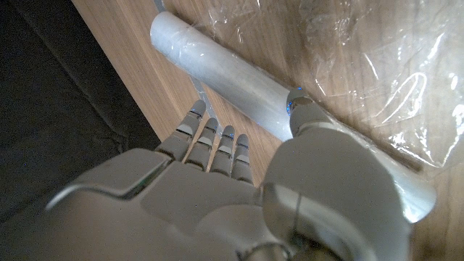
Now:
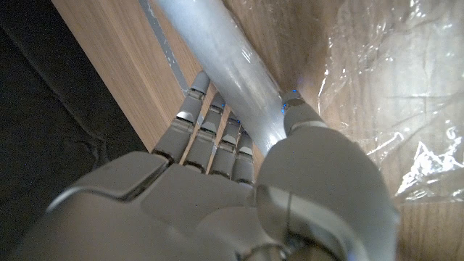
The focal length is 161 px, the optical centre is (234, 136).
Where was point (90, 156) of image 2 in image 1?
[116, 151]
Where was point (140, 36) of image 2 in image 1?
hidden
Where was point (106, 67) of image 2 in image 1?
[130, 71]
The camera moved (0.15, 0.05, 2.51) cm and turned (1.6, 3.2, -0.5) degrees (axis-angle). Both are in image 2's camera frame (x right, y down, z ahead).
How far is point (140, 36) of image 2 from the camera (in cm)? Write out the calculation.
Same point in image 1: hidden, so can't triangulate
Depth: about 19.8 cm
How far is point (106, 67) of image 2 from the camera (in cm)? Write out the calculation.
Same point in image 1: (130, 71)
Lens distortion: small, but non-square pixels can throw off triangulation
Depth: about 26.8 cm
